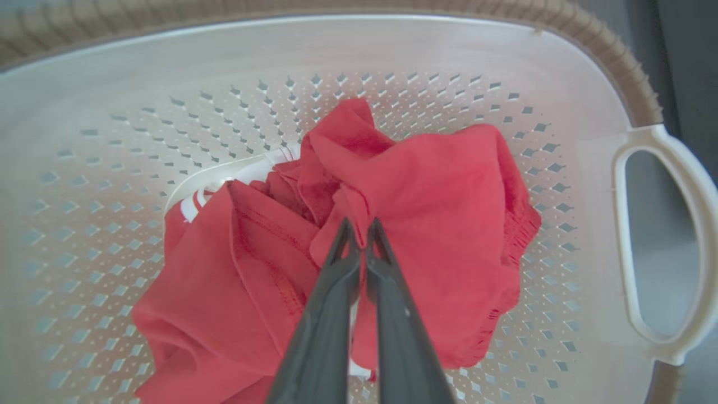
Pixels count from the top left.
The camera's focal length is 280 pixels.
I want to know how far the basket seen at 393,51 is from the camera. Close to 152 mm.
farther from camera: point 617,361 or point 129,63? Point 617,361 is further.
Which object lies further away from the lens, point 514,100 or point 581,76? Point 514,100 is further.
